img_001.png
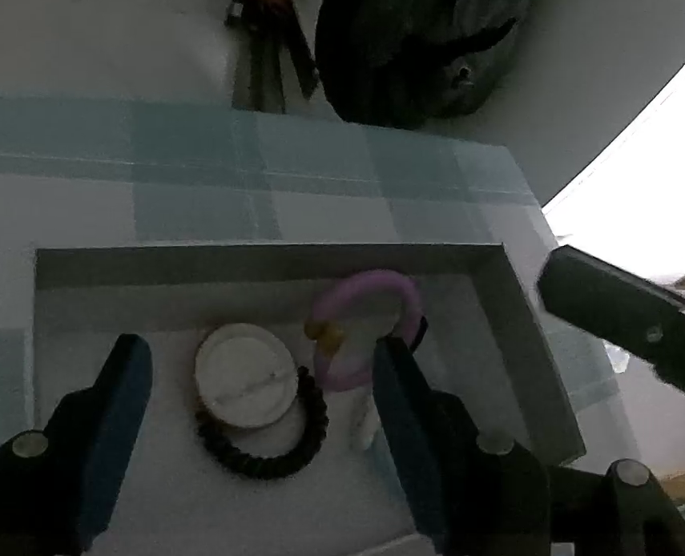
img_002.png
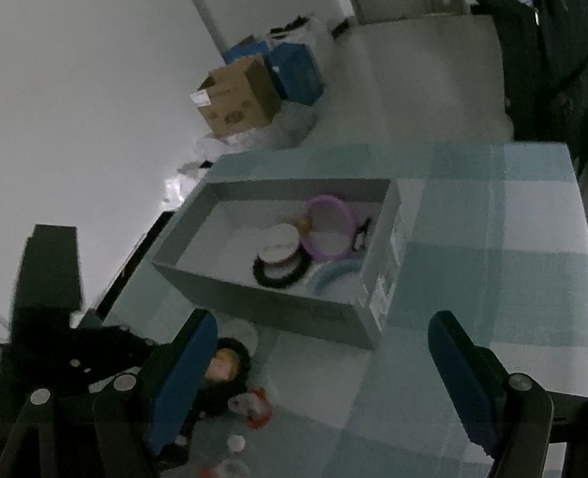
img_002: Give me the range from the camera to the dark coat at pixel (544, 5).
The dark coat at pixel (544, 5) sits about 22.8 centimetres away.
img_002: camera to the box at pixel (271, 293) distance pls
18.5 centimetres, roughly.
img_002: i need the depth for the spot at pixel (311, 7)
That's 171.8 centimetres.
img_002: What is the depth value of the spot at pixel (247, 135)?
Close to 115.2 centimetres.
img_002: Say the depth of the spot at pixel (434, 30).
Looks like 157.8 centimetres.
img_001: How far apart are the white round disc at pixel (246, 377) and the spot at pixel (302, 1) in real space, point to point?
97.5 centimetres
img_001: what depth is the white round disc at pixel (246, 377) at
Roughly 17.6 centimetres from the viewpoint.
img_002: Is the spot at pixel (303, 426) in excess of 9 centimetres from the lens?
Yes
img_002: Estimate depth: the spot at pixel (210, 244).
Approximately 30.7 centimetres.
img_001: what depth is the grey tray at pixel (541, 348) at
Somewhere near 18.7 centimetres.
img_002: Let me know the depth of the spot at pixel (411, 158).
30.4 centimetres, roughly.
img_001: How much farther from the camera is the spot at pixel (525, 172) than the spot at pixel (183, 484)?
Estimated 33.4 centimetres.
